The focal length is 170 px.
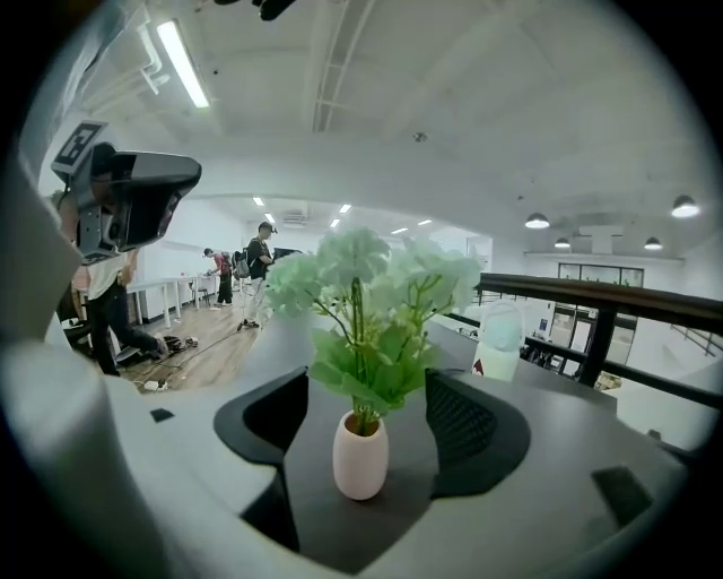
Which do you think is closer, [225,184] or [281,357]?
[281,357]

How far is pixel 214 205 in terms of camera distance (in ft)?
12.19

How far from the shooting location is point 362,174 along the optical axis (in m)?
2.78

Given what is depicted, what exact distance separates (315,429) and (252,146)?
11.874 ft

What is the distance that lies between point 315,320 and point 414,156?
371.9 cm

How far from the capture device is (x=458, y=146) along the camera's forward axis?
2588 mm

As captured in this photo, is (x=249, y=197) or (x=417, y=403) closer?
(x=417, y=403)

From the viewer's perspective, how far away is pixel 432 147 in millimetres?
2814

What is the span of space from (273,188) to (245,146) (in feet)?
3.13

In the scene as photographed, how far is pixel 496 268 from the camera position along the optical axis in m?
4.47

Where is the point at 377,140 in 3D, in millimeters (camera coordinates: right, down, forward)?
(289, -2745, 2629)

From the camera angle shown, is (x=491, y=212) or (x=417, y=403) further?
(x=491, y=212)

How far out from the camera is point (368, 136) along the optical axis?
8.391 ft

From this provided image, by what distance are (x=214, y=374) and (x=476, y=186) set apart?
5933 millimetres

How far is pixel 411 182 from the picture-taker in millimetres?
3074

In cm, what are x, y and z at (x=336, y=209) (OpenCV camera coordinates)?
(-81.9, -238.8, 499.6)

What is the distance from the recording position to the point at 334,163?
258.0 centimetres

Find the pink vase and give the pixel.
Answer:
[360,457]
